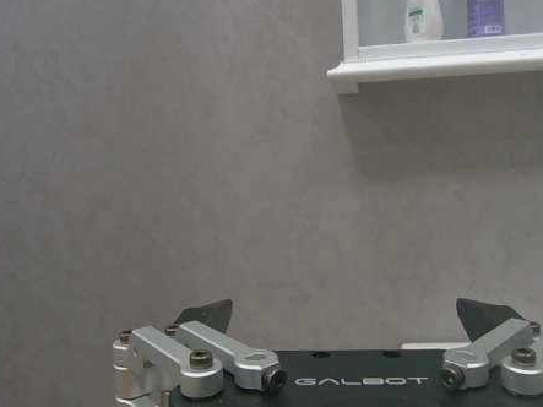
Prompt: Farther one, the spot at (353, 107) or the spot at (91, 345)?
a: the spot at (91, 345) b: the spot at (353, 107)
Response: a: the spot at (91, 345)

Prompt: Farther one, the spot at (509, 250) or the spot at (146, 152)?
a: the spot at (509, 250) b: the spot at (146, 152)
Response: b: the spot at (146, 152)

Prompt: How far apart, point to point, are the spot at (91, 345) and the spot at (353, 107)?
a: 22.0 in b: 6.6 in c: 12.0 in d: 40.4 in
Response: a: 22.0 in

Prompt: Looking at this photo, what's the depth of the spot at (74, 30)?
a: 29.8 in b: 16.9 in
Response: a: 29.8 in

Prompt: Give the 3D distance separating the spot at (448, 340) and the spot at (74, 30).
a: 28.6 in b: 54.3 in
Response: a: 28.6 in

